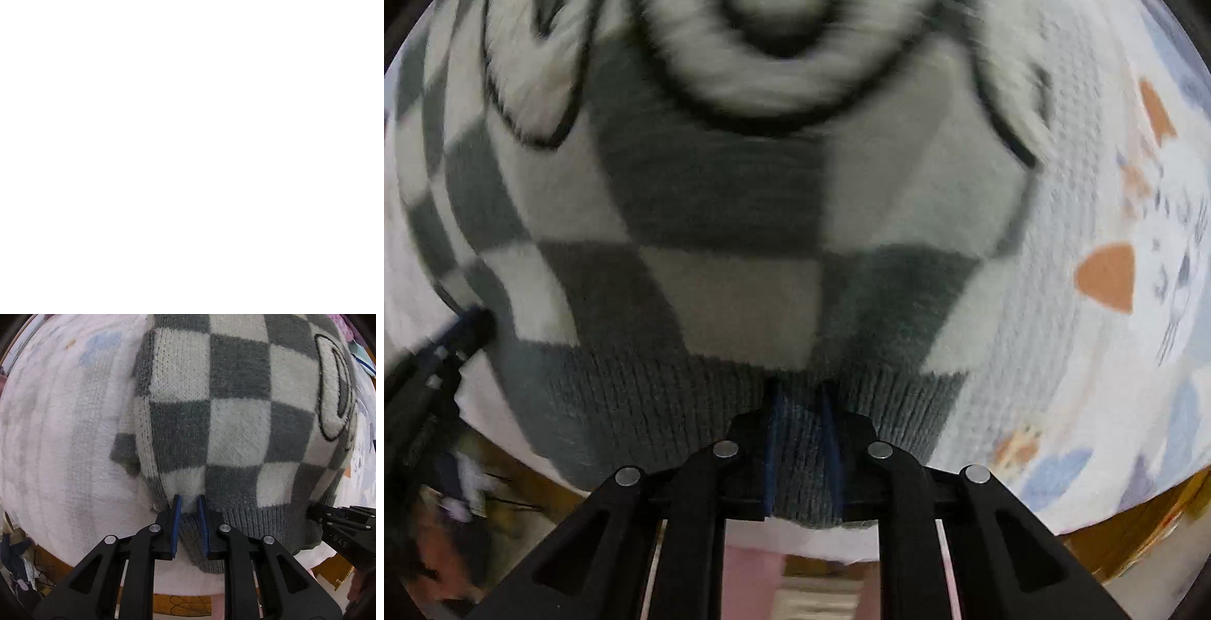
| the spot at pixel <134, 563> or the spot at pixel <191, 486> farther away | The spot at pixel <191, 486>. |
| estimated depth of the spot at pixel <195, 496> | 12.8cm. |
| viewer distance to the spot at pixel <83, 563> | 4.4cm. |
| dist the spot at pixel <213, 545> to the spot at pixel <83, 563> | 7.1cm. |
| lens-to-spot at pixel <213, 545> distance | 6.9cm. |
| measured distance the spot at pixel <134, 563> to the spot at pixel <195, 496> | 8.4cm. |
